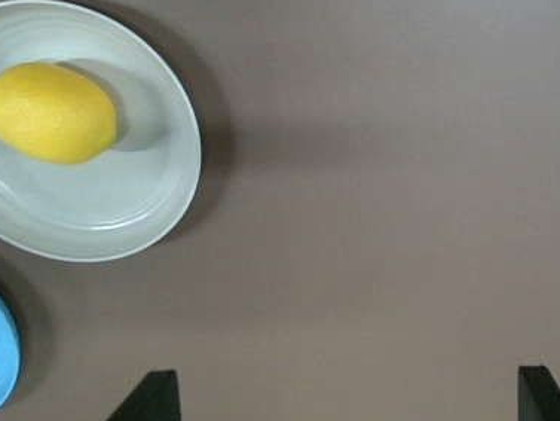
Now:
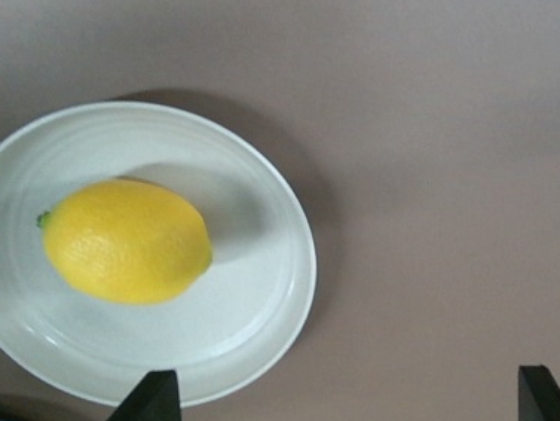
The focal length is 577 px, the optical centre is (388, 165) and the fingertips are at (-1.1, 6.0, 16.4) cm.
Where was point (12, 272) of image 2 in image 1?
out of view
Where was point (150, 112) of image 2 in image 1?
[86, 15]
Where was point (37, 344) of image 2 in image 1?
out of view
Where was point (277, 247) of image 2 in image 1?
[170, 148]
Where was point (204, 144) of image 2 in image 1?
[127, 51]
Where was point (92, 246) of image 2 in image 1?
[16, 106]
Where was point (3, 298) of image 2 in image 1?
out of view
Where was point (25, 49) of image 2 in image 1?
out of view
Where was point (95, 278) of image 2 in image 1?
[15, 132]
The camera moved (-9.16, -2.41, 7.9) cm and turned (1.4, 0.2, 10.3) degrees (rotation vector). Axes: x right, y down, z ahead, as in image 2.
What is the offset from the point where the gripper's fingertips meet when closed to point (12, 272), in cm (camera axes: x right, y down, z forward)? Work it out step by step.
In image 1: out of view, so can't triangulate
Estimated depth ≈ 32.4 cm
Right of the camera ≈ -21.4 cm
Down from the camera ≈ 6.1 cm
From the fingertips = (right, down, depth) - fingertips = (-21.4, 6.1, 32.4) - (-1.1, 6.0, 16.4) = (-20.3, 0.1, 16.0) cm
Between the fingers? no
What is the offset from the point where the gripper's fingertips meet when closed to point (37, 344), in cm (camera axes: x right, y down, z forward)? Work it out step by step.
In image 1: out of view, so can't triangulate
Estimated depth ≈ 33.9 cm
Right of the camera ≈ -20.9 cm
Down from the camera ≈ 10.6 cm
From the fingertips = (right, down, depth) - fingertips = (-20.9, 10.6, 33.9) - (-1.1, 6.0, 16.4) = (-19.8, 4.6, 17.5) cm
Between the fingers? no
